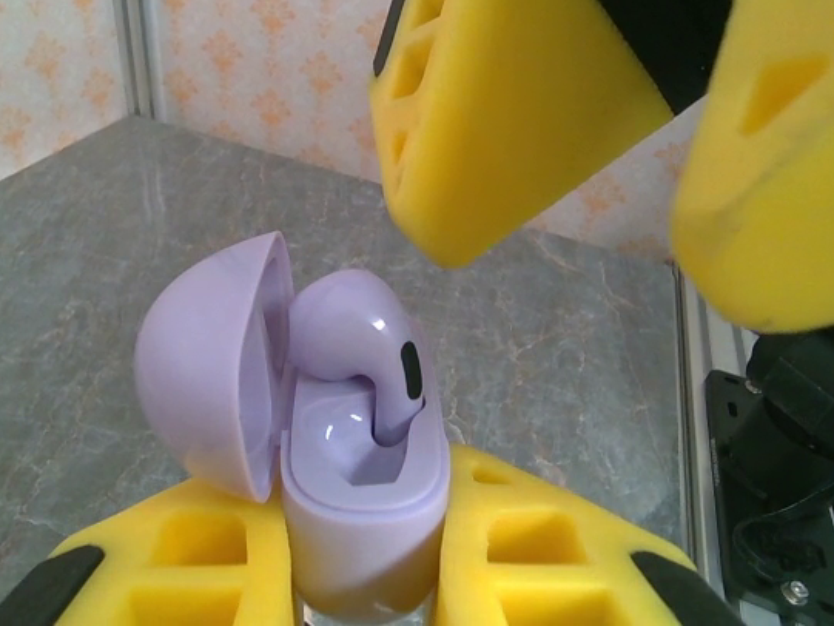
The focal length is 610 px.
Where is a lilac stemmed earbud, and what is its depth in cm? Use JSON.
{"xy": [349, 321], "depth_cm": 7.6}
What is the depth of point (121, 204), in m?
0.643
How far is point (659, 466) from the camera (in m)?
0.434
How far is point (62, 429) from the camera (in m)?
0.411
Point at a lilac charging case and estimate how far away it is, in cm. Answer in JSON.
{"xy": [221, 395], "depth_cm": 6.4}
